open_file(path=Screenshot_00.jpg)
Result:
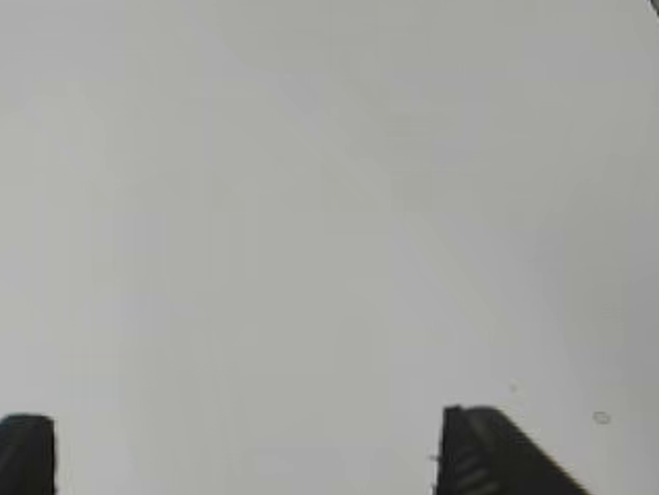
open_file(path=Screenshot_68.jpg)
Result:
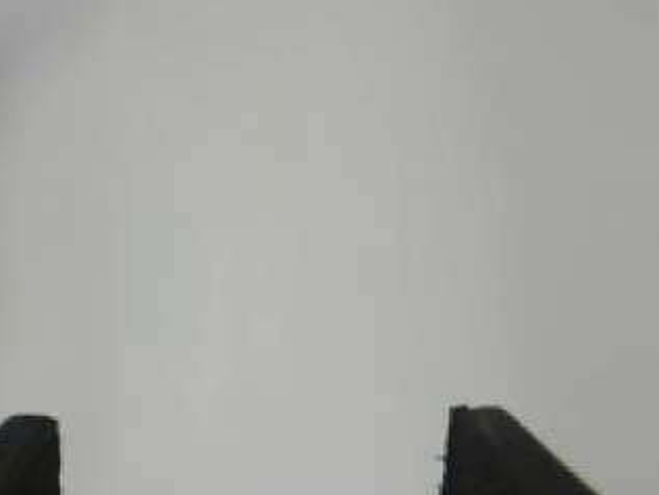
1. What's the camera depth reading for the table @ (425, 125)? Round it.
About 42 cm from the camera.
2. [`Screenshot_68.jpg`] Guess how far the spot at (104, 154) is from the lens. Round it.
45 cm, roughly.
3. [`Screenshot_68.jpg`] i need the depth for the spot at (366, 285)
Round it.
Estimated at 39 cm.
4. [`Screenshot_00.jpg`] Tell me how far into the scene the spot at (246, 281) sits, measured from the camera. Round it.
The camera is 42 cm from the spot at (246, 281).
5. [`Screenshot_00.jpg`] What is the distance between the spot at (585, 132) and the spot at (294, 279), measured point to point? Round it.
About 16 cm.
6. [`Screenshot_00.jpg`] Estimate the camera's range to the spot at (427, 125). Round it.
I'd estimate 48 cm.
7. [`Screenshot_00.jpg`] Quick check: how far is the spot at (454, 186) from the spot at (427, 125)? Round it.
approx 4 cm
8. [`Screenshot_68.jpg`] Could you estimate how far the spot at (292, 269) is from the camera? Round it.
I'd estimate 40 cm.
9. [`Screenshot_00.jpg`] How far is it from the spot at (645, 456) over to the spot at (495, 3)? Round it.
roughly 25 cm
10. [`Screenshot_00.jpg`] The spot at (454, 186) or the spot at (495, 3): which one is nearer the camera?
The spot at (454, 186) is closer to the camera.
